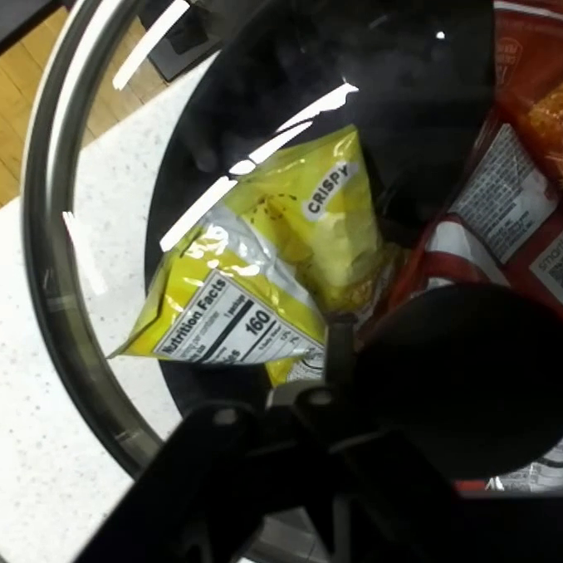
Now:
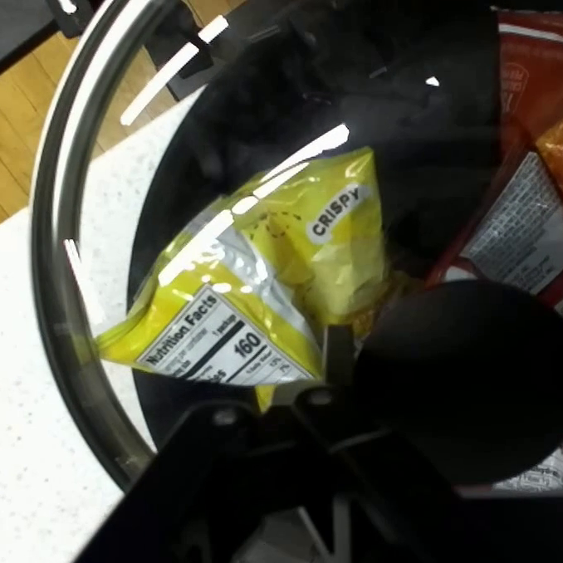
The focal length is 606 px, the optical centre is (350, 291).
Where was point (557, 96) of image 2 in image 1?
[547, 69]
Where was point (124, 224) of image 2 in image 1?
[135, 197]
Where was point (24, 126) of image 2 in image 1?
[10, 109]
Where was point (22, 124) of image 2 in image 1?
[7, 107]
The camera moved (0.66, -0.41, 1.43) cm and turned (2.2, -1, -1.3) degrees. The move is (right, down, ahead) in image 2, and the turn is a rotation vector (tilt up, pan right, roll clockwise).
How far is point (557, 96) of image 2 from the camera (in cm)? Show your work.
In image 1: (547, 69)
Lens distortion: small
Without the rotation = (547, 69) rotated by (-2.2, 1, 1.3) degrees = (561, 98)
Disparity in x = 561 − 557 = 4 px, too small to triangulate
Depth by eye ≈ 21.4 cm
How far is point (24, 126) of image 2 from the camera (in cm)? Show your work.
In image 1: (10, 109)
Lens distortion: small
Without the rotation = (10, 109) rotated by (-2.2, 1, 1.3) degrees = (31, 128)
Disparity in x = 31 − 24 = 7 px, too small to triangulate
Depth by eye ≈ 112.5 cm
